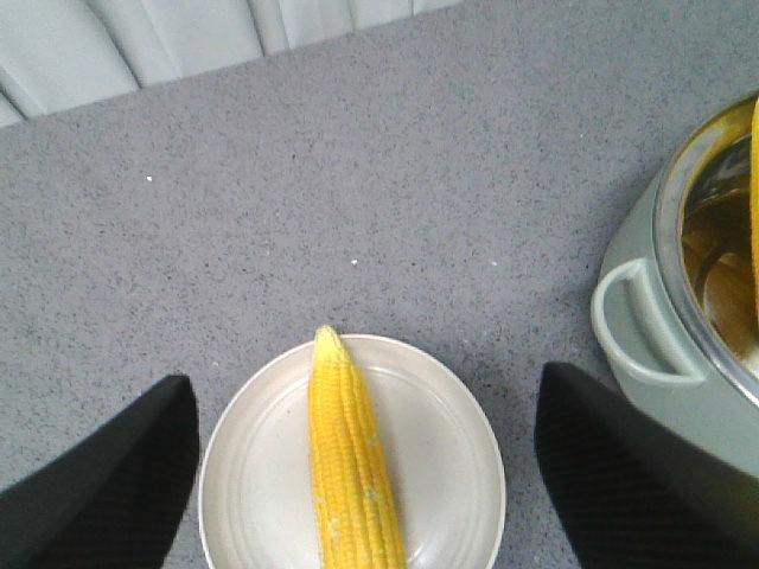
Question: Along the approach direction, how far must the gripper still advance to reach the cream plate?
Answer: around 223 millimetres

Question: Work out where to send the fingers, relative to themselves, to reach the corn at column 357, row 518.
Answer: 0 millimetres left / 196 millimetres down / 166 millimetres forward

Question: Is the cream plate positioned to the left or right of the gripper in this frame?
Answer: right

Question: In the camera on the hand, the cream plate is how much up or down from the gripper center line?
Answer: 193 millimetres down

